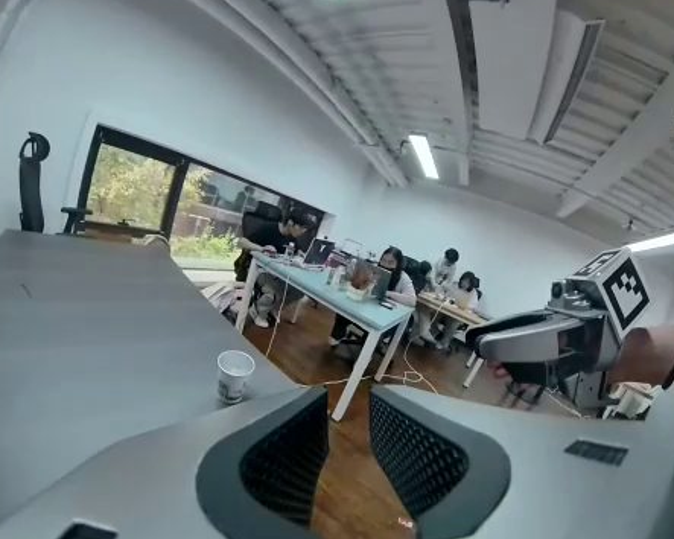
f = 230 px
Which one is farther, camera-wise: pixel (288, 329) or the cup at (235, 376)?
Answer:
Pixel (288, 329).
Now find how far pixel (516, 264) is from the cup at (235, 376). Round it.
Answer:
Roughly 432 cm.
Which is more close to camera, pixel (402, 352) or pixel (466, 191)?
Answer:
Pixel (402, 352).
